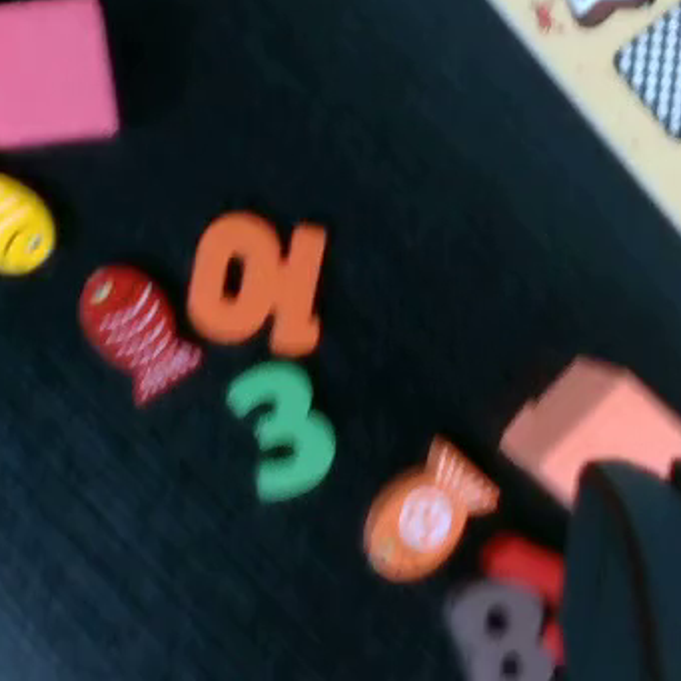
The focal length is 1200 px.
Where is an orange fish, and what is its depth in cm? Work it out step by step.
Location: (416, 516)
Opposite edges: (374, 568), (470, 464)
Size in pixels = √((470 - 374)² + (568 - 464)²) = 142 px
Physical size ≈ 4.5 cm
Distance from the camera = focal length × physical size / size in pixels = 1200 × 4.5 / 142 = 38.0 cm
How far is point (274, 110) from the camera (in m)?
0.368
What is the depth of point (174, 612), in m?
0.374
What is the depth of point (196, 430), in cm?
37.2
